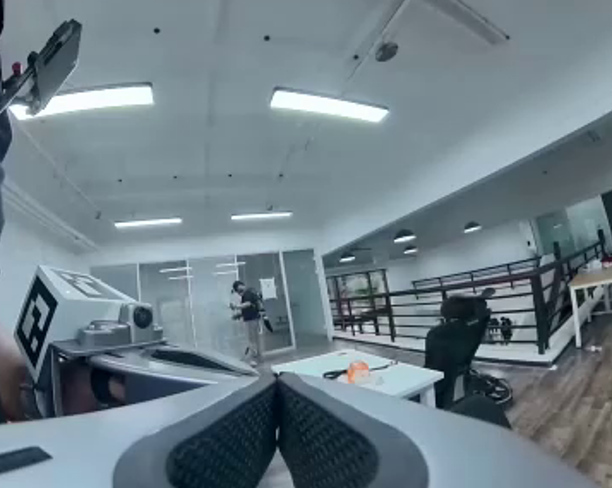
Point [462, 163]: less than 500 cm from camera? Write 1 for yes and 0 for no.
1
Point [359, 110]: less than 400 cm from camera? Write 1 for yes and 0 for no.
1
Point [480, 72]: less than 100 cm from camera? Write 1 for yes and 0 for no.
0
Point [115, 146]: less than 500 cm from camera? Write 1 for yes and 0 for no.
1
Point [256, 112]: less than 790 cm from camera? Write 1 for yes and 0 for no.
1
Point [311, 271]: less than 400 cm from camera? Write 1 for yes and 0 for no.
0
